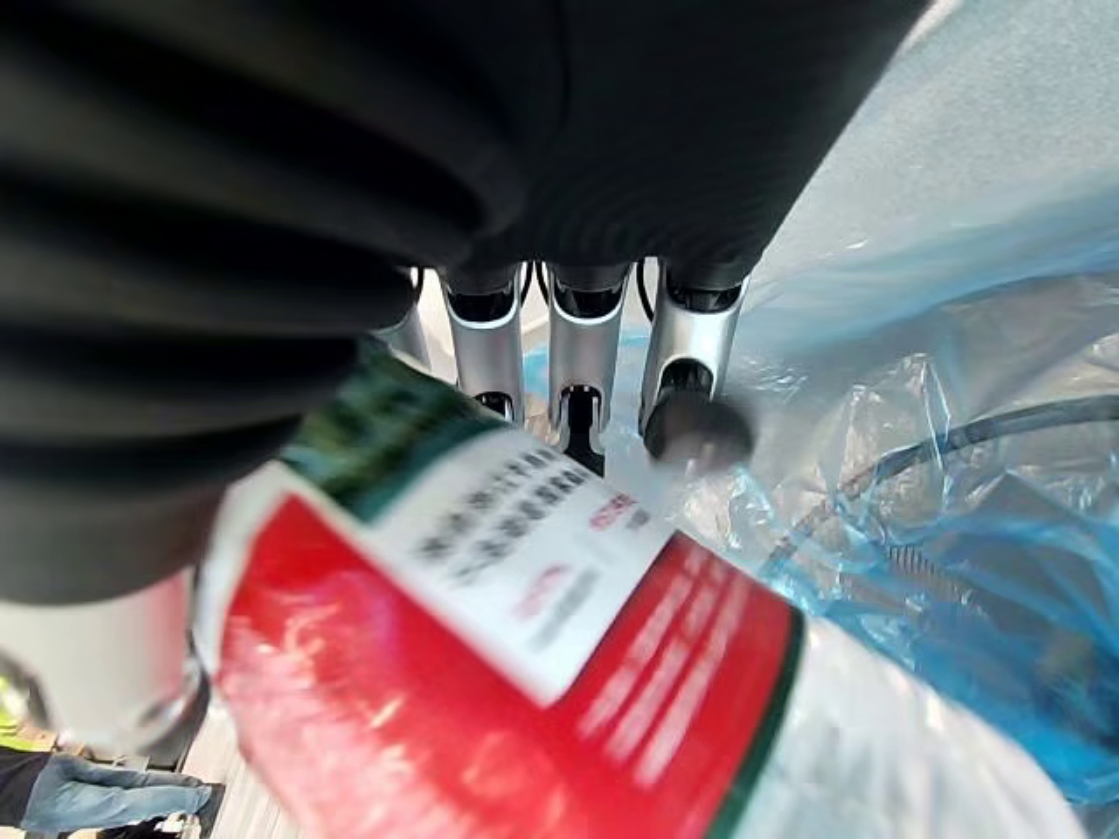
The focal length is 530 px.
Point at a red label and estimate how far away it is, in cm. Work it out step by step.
Location: (375, 721)
Edges: (222, 659), (764, 711)
Span in the image = √((764 - 222)² + (711 - 659)²) = 544 px
Physical span ≈ 7.4 cm
Depth = focal length · physical span / span in the image = 530 · 7.4 / 544 = 7.2 cm
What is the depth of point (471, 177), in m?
0.056
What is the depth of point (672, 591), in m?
0.076
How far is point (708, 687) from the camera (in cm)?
6.8
